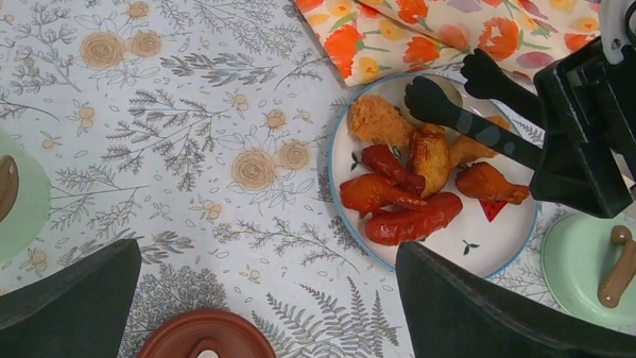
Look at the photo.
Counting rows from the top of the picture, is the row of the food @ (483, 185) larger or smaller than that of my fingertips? smaller
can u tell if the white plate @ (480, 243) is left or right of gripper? right
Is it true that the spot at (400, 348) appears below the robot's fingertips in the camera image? yes
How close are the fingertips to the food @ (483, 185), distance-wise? 318 mm
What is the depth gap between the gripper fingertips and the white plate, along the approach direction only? 149 mm
